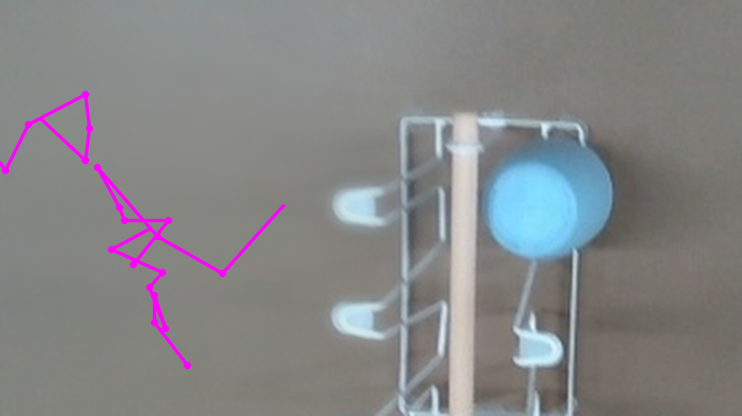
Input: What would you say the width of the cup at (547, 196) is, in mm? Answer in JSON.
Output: {"result_mm": 66}
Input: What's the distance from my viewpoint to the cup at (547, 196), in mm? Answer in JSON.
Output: {"result_mm": 469}
